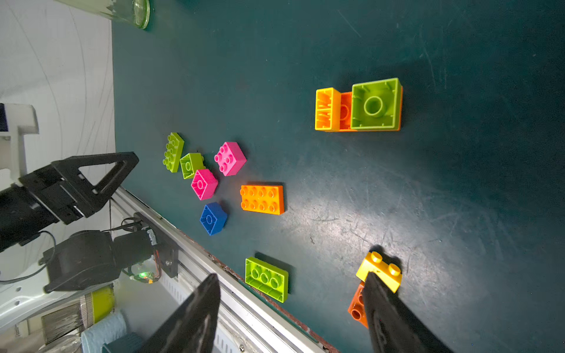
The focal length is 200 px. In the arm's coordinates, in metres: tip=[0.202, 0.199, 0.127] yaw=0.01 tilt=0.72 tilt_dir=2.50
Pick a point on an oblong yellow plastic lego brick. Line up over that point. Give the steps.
Oblong yellow plastic lego brick: at (387, 271)
Spot straight below the gripper: (359, 223)
Error right in the image ≈ 0.027 m
Error up in the image ≈ -0.032 m
Image right, in the arm's axes = (cos(yaw), sin(yaw)) = (cos(0.01), sin(0.01)) = (1.000, 0.010)
Image up, in the arm's axes = (-sin(yaw), cos(yaw)) = (-0.010, 1.000)
Move = error right × image right + error up × image up = 0.027 × (1.000, 0.010) + (-0.032) × (-0.010, 1.000) = (0.027, -0.032) m
New position = tip + move = (0.202, 0.199) + (0.027, -0.032) = (0.229, 0.167) m
Length of the move = √(0.027² + (-0.032)²) = 0.042 m
Lined up to begin with (within 0.02 m)? 0.042 ≥ 0.02, so no
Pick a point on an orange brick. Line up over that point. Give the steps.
Orange brick: at (262, 197)
Spot straight below the gripper: (359, 223)
Error right in the image ≈ -0.117 m
Error up in the image ≈ 0.011 m
Image right, in the arm's axes = (cos(yaw), sin(yaw)) = (cos(0.01), sin(0.01)) = (1.000, 0.010)
Image up, in the arm's axes = (-sin(yaw), cos(yaw)) = (-0.010, 1.000)
Move = error right × image right + error up × image up = -0.117 × (1.000, 0.010) + 0.011 × (-0.010, 1.000) = (-0.117, 0.010) m
New position = tip + move = (0.202, 0.199) + (-0.117, 0.010) = (0.085, 0.209) m
Length of the move = √((-0.117)² + 0.010²) = 0.117 m
Lined up to begin with (within 0.02 m)? 0.117 ≥ 0.02, so no
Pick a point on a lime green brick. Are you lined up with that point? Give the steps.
Lime green brick: at (191, 162)
Spot straight below the gripper: (359, 223)
Error right in the image ≈ -0.252 m
Error up in the image ≈ 0.052 m
Image right, in the arm's axes = (cos(yaw), sin(yaw)) = (cos(0.01), sin(0.01)) = (1.000, 0.010)
Image up, in the arm's axes = (-sin(yaw), cos(yaw)) = (-0.010, 1.000)
Move = error right × image right + error up × image up = -0.252 × (1.000, 0.010) + 0.052 × (-0.010, 1.000) = (-0.253, 0.049) m
New position = tip + move = (0.202, 0.199) + (-0.253, 0.049) = (-0.051, 0.248) m
Length of the move = √((-0.253)² + 0.049²) = 0.258 m
Lined up (within 0.02 m)? 0.258 ≥ 0.02, so no
